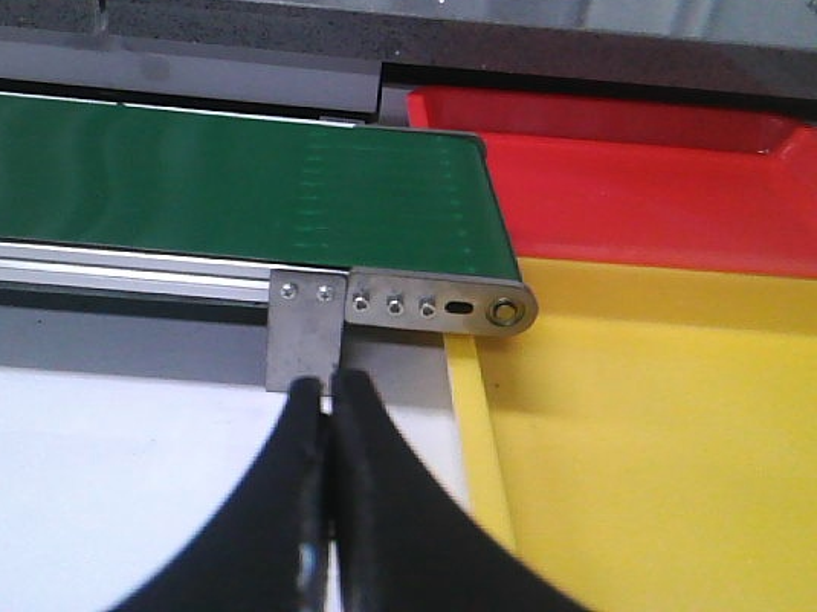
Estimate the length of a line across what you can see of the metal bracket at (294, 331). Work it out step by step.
Real size: about 3.3 cm
Opposite edges: (267, 330), (340, 333)
Apparent size = sqrt((340 - 267)^2 + (333 - 330)^2) = 73 px
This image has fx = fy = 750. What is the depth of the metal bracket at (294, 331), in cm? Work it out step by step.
Distance = focal length * real size / apparent size = 750 * 3.3 / 73 = 33.9 cm
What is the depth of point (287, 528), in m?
0.07
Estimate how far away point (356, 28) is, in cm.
58.0
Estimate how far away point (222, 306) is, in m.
0.34
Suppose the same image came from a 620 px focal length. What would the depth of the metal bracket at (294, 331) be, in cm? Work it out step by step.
Distance = focal length * real size / apparent size = 620 * 3.3 / 73 = 28.0 cm
